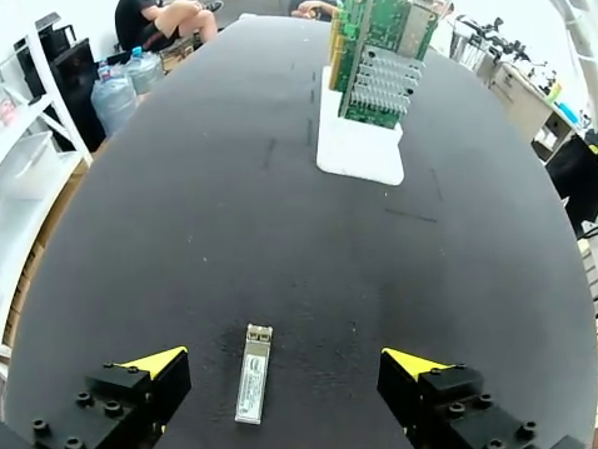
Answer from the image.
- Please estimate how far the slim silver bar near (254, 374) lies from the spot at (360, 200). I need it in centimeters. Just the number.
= 15.1
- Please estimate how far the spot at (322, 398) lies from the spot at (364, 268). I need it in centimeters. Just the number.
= 9.0
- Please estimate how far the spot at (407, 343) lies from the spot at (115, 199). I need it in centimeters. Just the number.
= 25.2
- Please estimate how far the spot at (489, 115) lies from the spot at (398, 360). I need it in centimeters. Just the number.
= 53.9
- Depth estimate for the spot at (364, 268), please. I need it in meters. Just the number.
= 0.176
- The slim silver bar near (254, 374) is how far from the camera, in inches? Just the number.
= 4.9
